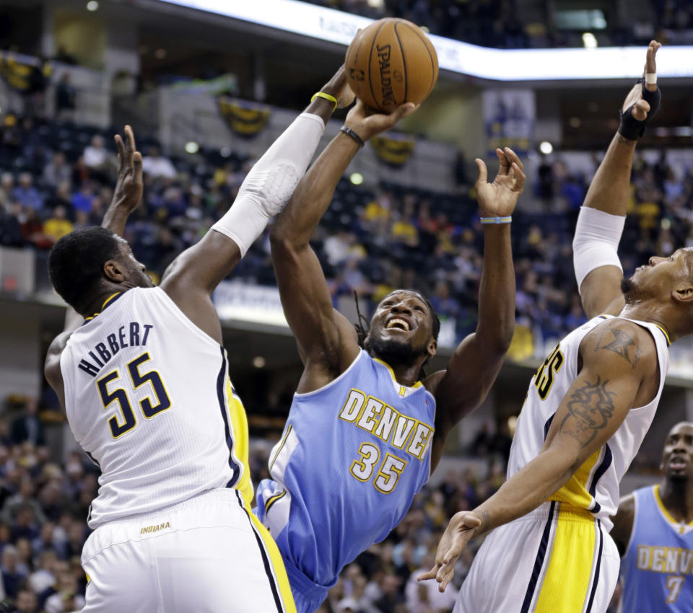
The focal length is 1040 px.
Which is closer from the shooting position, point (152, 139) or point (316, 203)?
point (316, 203)

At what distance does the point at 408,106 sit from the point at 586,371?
48.4 inches

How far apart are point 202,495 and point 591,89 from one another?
25299 millimetres

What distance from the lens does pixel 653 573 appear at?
5.28m

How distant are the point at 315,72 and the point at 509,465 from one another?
73.3 feet

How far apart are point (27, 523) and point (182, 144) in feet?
36.2

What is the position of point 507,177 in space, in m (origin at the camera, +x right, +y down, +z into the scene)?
(0.65, -0.53, 4.23)

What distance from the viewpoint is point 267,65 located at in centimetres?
2516

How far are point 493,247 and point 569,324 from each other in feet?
49.5

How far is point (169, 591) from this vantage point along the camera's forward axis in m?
3.14

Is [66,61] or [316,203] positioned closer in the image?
[316,203]

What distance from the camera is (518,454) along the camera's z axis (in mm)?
3965

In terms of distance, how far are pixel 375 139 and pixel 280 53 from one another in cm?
370

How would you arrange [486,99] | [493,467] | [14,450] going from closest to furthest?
1. [14,450]
2. [493,467]
3. [486,99]

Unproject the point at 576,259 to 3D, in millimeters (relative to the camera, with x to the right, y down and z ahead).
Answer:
(1075, -218, 4871)

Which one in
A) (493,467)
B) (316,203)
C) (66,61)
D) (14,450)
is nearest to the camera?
(316,203)

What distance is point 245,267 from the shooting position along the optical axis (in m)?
16.1

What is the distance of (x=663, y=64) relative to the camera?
2594 cm

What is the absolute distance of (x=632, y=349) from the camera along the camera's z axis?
12.1 ft

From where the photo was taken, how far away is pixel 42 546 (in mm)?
10141

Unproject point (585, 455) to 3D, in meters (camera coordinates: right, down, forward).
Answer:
(0.82, 0.51, 3.56)

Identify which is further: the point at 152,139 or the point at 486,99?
the point at 486,99

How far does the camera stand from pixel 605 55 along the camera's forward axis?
85.6 feet
